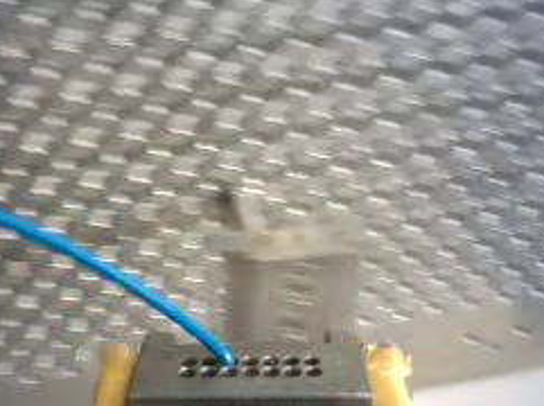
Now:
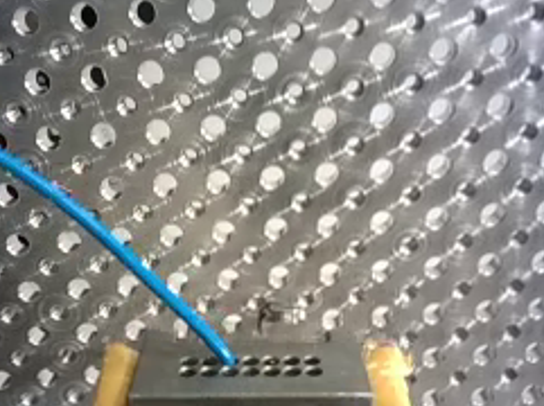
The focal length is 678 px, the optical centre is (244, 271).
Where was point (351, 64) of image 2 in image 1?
out of view
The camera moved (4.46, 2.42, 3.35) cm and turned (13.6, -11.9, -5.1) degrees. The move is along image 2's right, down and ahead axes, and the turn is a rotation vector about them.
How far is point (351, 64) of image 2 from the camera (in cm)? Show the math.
Match in image 1: out of view, so can't triangulate
Estimated depth ≈ 25.2 cm
